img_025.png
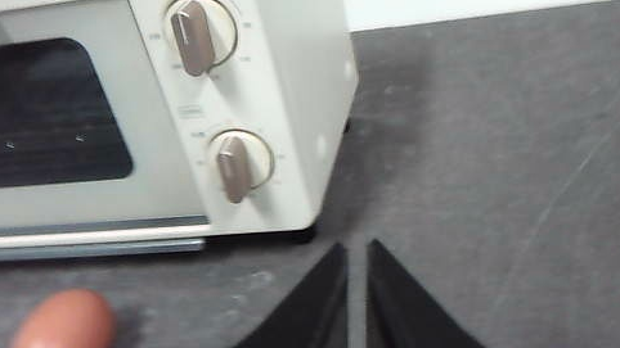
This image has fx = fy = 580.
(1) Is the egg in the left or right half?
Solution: Left
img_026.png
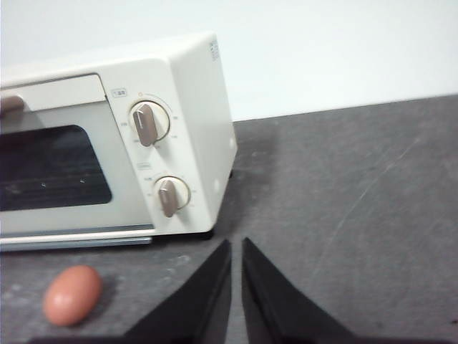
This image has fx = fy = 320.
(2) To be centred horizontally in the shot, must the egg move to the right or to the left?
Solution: Right
